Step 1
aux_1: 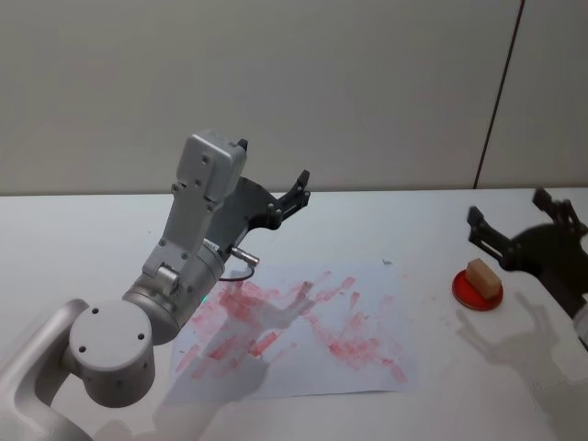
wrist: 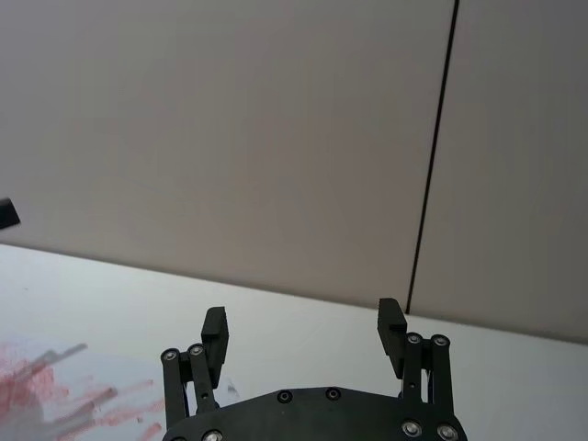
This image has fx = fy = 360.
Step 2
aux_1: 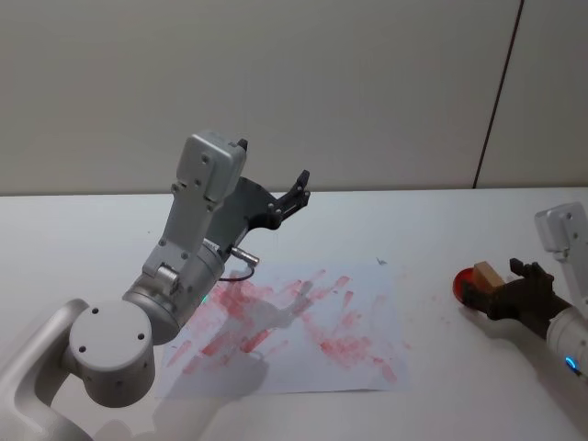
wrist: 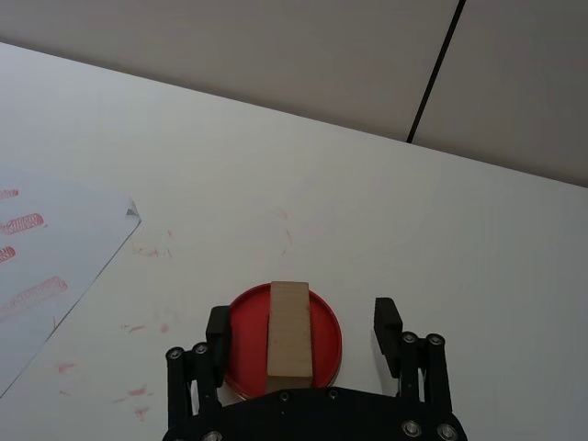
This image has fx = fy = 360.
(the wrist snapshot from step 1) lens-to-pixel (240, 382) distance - 37.2 cm
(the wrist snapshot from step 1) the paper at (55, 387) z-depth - 36.5 cm
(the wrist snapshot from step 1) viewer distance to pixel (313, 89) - 37.3 cm
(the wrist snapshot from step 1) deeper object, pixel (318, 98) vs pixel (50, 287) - pixel (50, 287)
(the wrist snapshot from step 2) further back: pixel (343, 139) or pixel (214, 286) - pixel (343, 139)
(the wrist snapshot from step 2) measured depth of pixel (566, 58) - 24.6 cm
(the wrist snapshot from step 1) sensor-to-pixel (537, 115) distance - 32.4 cm
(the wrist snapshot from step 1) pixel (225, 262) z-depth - 51.3 cm
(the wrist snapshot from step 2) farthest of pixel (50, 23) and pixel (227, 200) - pixel (50, 23)
